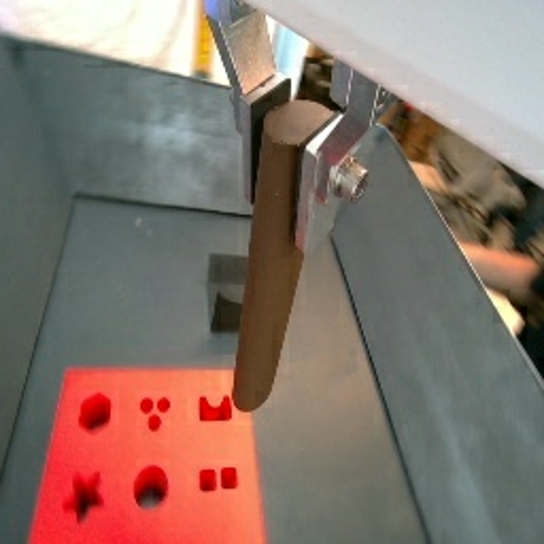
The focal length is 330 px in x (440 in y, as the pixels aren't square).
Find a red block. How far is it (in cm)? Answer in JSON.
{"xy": [132, 457], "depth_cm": 37.4}
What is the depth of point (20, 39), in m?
0.574
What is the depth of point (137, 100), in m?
0.658
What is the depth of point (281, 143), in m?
0.114
